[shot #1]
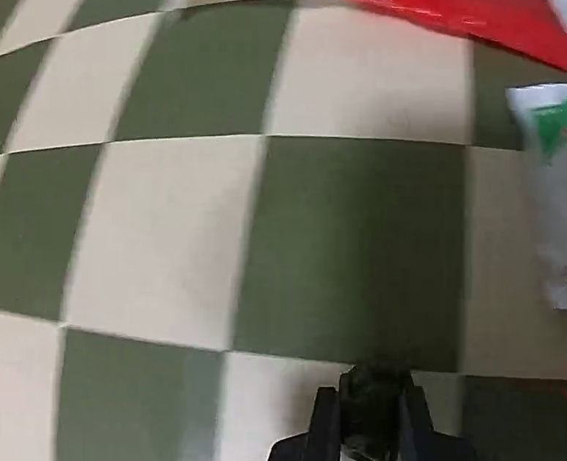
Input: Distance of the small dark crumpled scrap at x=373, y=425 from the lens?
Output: 10.8 cm
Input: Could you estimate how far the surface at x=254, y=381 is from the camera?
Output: 14.6 cm
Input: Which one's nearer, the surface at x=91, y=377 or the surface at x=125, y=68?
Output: The surface at x=91, y=377
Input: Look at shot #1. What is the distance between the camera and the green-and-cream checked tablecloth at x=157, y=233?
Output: 17.3 cm
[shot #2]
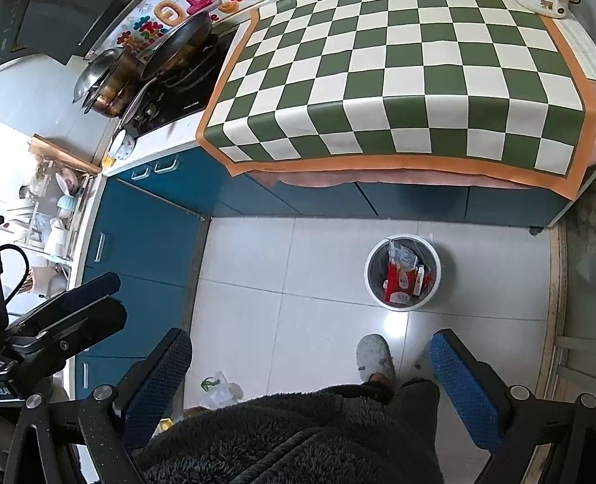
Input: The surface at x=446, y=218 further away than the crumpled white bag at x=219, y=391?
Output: No
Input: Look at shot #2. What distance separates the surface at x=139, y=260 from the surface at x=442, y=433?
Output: 154.9 cm
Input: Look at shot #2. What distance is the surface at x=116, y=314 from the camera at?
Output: 12.1 cm
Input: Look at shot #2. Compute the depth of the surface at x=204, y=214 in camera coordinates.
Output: 161.3 cm
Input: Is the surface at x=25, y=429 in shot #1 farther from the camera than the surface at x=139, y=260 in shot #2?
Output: No
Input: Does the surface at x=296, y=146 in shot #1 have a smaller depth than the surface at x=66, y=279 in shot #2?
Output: Yes
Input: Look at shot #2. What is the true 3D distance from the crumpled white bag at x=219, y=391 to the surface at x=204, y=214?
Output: 98.8 cm
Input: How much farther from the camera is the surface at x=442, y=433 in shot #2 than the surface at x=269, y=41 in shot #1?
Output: 63.4 cm
